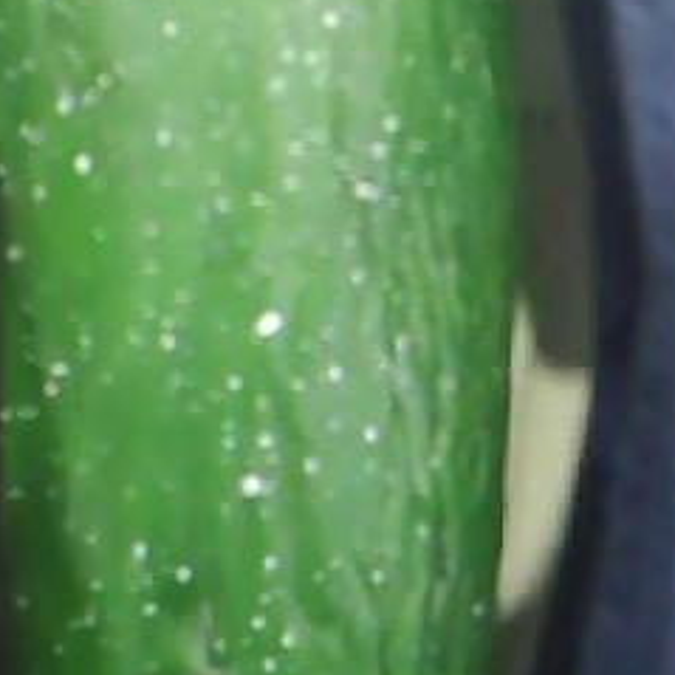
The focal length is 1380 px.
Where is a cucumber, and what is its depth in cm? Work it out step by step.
Pixel: (238, 566)
Edge pixels: (8, 594), (491, 589)
Size in pixels = √((491 − 8)² + (594 − 589)²) = 483 px
True size ≈ 3.4 cm
Depth = focal length × true size ÷ size in pixels = 1380 × 3.4 ÷ 483 = 9.7 cm
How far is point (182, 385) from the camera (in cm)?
9.2
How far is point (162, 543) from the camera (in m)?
0.09
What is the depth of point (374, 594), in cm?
9.4
